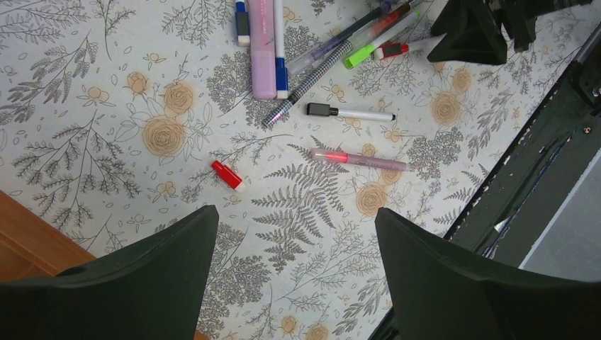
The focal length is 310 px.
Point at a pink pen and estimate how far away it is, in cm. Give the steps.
Position in the image: (266, 26)
Opposite edges: (251, 49), (274, 49)
Span in the image = 274 − 251 = 23 px
True span ≈ 2.3 cm
Distance from the camera = focal length × true span ÷ span in the image = 310 × 2.3 ÷ 23 = 31.0 cm
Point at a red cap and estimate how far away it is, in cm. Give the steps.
Position in the image: (224, 171)
Opposite edges: (213, 163), (242, 188)
Span in the image = √((242 − 213)² + (188 − 163)²) = 38 px
True span ≈ 3.9 cm
Distance from the camera = focal length × true span ÷ span in the image = 310 × 3.9 ÷ 38 = 31.8 cm
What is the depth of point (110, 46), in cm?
28.2
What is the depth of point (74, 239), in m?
0.290
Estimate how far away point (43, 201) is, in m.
0.281
